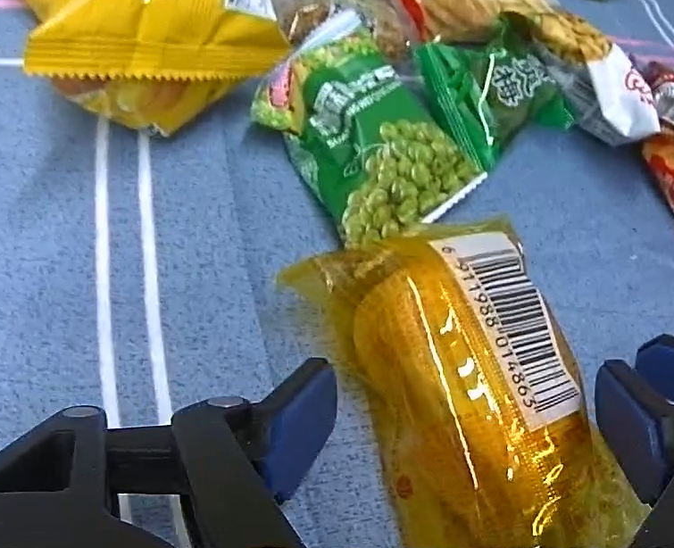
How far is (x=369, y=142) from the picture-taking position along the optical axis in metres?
0.193

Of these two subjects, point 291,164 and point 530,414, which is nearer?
point 530,414

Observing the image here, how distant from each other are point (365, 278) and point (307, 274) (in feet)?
0.083

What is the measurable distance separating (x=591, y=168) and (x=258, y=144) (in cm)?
13.9

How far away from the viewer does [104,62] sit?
6.03 inches

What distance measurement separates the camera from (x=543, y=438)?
135 mm

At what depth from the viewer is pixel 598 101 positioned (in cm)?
24.3

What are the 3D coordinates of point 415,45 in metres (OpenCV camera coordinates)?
(0.028, -0.088, 0.245)

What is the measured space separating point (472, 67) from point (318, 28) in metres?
0.058

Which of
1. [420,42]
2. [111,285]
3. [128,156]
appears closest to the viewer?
[111,285]

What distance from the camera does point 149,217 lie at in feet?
0.619

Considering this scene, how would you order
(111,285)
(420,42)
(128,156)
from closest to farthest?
(111,285), (128,156), (420,42)

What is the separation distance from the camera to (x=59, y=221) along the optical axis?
0.179m

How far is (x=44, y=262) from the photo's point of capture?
171mm

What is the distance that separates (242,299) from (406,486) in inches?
2.65

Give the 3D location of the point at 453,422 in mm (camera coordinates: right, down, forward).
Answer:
(24, 32, 138)

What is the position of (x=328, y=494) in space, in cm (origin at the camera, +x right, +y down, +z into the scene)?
(-0.4, 5.5, 16.1)

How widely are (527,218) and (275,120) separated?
0.097 meters

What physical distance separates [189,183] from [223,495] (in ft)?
0.439

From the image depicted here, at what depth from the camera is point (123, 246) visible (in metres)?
0.181

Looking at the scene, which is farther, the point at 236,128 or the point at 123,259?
the point at 236,128

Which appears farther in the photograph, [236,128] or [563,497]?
[236,128]

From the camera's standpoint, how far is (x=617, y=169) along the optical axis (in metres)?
0.266
